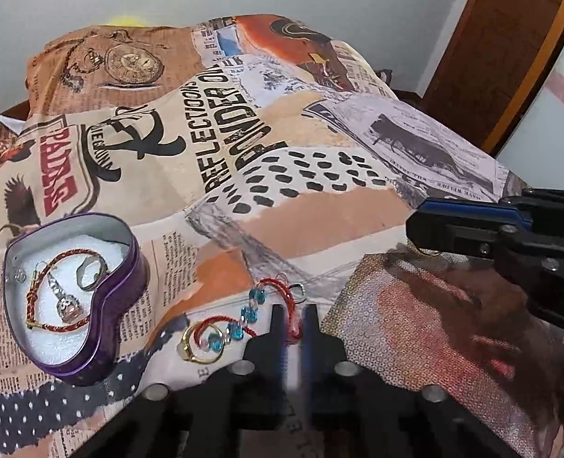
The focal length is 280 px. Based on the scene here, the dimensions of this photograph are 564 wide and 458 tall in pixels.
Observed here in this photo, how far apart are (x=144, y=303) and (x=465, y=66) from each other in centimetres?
221.1

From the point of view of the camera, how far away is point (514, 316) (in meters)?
0.11

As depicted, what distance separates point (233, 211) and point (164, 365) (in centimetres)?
9.2

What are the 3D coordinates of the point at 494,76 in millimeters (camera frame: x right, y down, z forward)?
(1364, -1036, 1236)

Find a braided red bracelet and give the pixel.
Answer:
(62, 278)

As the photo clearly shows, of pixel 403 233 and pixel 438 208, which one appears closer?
pixel 438 208

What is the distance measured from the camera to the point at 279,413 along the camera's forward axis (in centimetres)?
6.6

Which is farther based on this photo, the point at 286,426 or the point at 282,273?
the point at 282,273

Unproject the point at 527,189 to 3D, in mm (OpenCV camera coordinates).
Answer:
(135, -25, 110)

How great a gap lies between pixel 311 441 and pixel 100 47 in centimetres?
64.4

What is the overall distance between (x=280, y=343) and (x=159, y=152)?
0.675 feet

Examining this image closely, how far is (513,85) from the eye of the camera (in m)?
1.13

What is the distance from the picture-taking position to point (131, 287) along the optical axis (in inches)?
5.77

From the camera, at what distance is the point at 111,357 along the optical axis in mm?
124

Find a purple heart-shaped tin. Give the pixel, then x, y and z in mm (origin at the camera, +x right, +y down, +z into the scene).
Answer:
(76,296), at (-116, 36, 124)

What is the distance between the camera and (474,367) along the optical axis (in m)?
0.09

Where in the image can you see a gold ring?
[197, 347]

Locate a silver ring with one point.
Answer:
[91, 271]

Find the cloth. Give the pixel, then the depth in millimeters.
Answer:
[296, 205], 168 millimeters

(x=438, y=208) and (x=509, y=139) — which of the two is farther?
(x=509, y=139)

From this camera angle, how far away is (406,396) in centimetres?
6.3

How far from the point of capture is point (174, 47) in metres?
0.53
